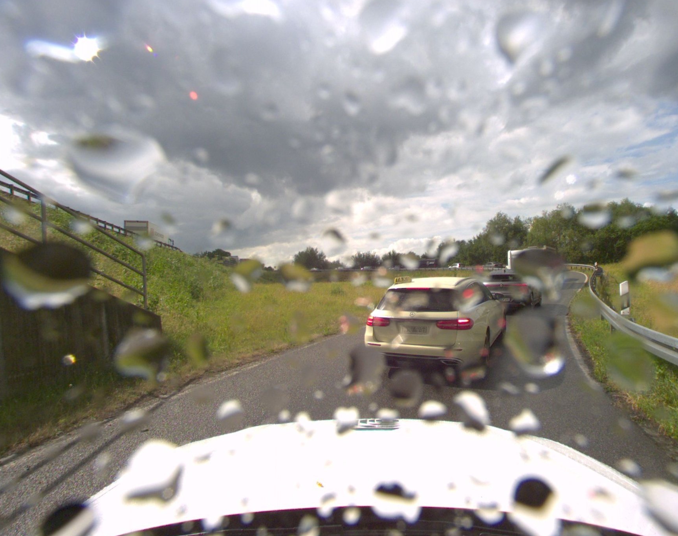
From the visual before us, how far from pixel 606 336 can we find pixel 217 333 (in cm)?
912

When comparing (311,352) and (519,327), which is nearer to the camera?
(311,352)

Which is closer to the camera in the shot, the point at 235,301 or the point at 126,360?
the point at 126,360

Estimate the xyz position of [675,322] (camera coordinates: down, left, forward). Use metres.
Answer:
(1.39, -8.63, 9.18)

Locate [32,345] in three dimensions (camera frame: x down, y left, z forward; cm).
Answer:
(116, 458, 604)

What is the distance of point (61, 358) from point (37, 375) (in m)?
0.41

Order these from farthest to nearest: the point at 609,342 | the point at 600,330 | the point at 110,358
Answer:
the point at 600,330 → the point at 110,358 → the point at 609,342

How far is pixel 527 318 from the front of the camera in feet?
36.8

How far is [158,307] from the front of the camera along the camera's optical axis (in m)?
8.66

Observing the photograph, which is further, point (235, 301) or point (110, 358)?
point (235, 301)

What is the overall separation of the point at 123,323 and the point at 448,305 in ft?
19.9

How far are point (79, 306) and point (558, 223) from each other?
76.7 m

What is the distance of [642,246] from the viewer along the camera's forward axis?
54.0m

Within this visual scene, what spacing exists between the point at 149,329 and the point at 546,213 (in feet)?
248

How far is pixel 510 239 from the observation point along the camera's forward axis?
7495cm

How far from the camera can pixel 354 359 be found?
5771 millimetres

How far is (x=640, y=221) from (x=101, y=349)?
235 feet

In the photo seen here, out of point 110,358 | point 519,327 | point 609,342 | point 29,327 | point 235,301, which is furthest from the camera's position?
point 235,301

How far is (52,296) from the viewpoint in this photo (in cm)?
638

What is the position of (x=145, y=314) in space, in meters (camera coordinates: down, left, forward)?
(0.95, 3.89, 8.01)

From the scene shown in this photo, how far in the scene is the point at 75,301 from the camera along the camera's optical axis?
6.71 meters

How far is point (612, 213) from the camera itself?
209ft

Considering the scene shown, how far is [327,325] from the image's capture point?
1215 centimetres
